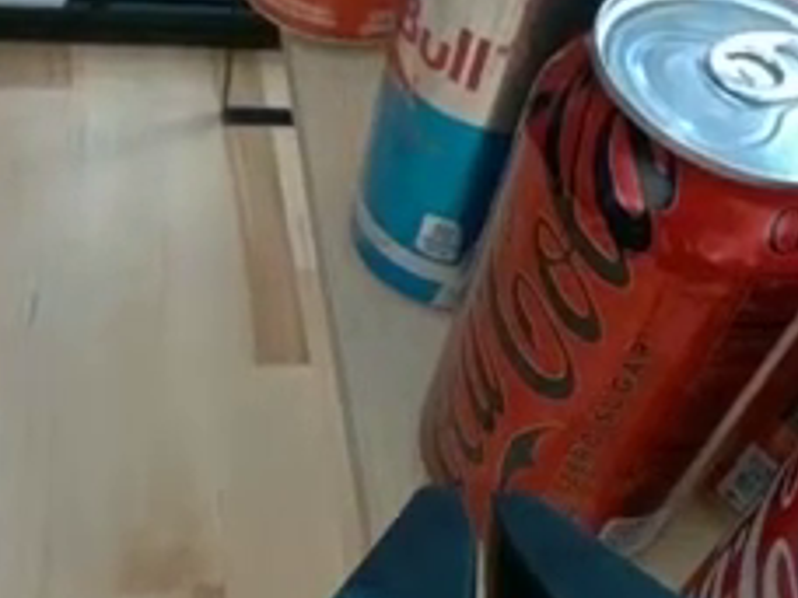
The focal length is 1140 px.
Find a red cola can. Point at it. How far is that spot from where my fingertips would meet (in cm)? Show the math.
Where the fingertips would meet: at (503, 544), depth ≈ 10.9 cm
Red cola can: at (715, 117), depth ≈ 17.9 cm
Ahead = object depth - fingertip depth = 17.9 - 10.9 = 7.0 cm
Right of the fingertips ≈ 4.0 cm
Down from the fingertips ≈ -5.5 cm
Straight-line distance = √(ahead² + right² + down²) = √(7.0² + 4.0² + (-5.5)²) = 9.8 cm
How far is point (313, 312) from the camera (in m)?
0.486
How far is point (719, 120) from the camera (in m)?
0.178
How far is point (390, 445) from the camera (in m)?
0.277
